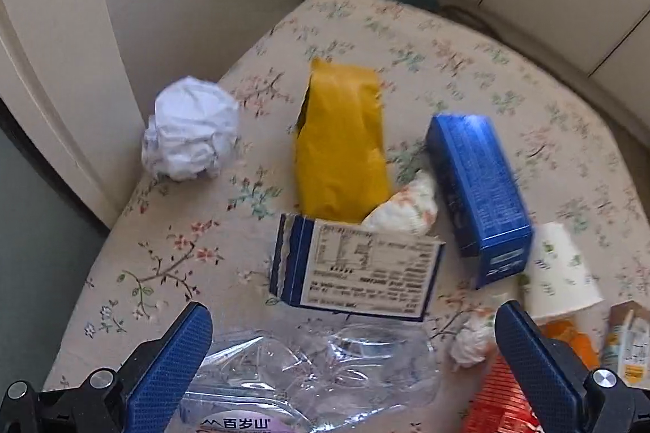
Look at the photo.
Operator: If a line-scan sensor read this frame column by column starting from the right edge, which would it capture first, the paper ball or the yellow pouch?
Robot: the yellow pouch
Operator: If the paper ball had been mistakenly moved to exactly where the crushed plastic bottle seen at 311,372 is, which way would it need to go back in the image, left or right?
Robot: left
